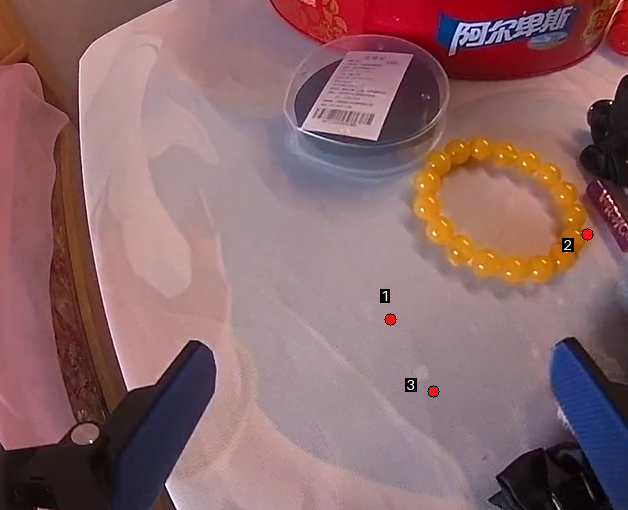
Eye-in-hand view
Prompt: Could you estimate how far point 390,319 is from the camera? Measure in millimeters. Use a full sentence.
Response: In camera coordinates, point 390,319 has a depth of 161 millimetres.

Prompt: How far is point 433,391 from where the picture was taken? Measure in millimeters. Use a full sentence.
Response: Relative to the camera, point 433,391 sits at a depth of 148 millimetres.

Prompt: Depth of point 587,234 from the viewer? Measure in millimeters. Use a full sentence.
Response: The picture puts point 587,234 at a depth of 161 millimetres.

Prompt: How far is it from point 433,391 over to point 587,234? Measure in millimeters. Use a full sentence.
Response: The distance separating point 433,391 and point 587,234 is roughly 101 millimetres.

